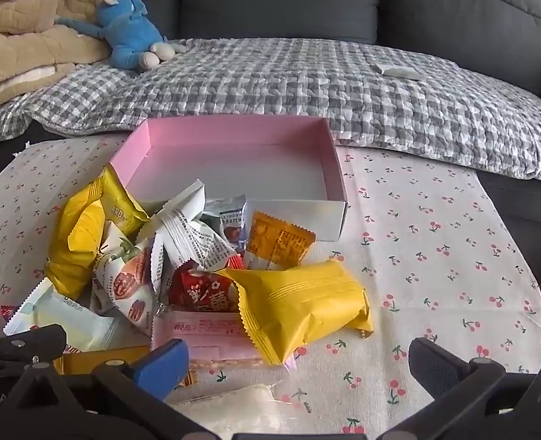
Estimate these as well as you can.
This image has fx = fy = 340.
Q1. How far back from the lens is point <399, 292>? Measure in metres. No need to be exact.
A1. 0.27 m.

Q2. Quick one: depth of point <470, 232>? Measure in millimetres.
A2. 335 mm.

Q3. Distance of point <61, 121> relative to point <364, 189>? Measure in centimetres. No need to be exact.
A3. 54 cm.

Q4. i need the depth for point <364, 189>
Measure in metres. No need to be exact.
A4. 0.39 m.

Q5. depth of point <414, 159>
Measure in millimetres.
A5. 454 mm.

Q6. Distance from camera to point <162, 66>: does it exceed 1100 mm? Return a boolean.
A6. False

